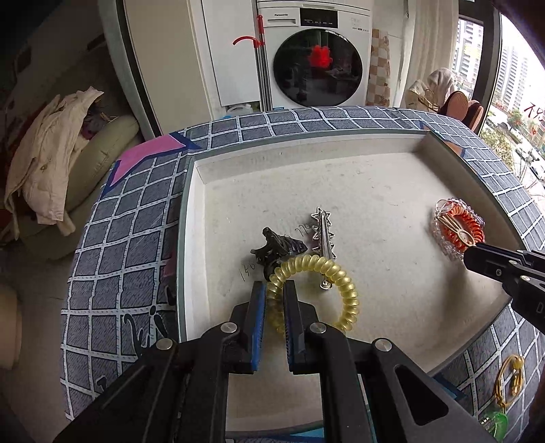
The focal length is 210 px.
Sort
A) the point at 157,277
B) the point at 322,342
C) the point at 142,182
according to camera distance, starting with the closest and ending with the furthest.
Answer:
the point at 322,342 < the point at 157,277 < the point at 142,182

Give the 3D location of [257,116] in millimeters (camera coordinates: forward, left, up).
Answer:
(292, 27, 183)

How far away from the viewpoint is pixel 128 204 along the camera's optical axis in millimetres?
208

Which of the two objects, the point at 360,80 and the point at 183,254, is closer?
the point at 183,254

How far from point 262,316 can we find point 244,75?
3.948 feet

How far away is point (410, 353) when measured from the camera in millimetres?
98

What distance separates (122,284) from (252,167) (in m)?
0.166

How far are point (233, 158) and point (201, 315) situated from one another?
0.466 ft

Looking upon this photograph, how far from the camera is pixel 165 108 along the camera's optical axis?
70.8 cm

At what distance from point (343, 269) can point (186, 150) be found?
248 millimetres

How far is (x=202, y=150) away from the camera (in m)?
0.252

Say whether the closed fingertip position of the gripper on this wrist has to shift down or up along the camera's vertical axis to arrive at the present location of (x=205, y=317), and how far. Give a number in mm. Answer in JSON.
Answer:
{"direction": "down", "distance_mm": 19}

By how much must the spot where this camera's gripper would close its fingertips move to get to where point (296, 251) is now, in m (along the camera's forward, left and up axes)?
(0.006, -0.014, 0.023)

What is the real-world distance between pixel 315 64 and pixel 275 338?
47.35 inches

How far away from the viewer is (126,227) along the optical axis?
0.608 feet

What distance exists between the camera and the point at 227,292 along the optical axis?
0.136 m

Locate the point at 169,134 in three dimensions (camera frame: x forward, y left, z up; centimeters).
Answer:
(29.0, 17.5, 16.3)

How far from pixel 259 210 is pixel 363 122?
0.239 meters

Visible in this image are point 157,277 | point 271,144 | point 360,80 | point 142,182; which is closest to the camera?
point 157,277

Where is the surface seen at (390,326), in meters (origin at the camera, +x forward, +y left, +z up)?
(0.111, -0.075, -0.061)

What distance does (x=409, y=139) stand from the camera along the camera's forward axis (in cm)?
20.4

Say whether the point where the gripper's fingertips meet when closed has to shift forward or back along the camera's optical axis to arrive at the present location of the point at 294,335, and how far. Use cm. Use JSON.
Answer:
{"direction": "back", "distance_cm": 5.2}

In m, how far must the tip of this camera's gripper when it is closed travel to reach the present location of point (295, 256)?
0.025

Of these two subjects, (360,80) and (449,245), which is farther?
(360,80)

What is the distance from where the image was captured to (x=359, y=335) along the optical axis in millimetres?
111

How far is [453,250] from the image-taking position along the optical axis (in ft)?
0.427

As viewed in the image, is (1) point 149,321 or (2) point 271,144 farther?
(2) point 271,144
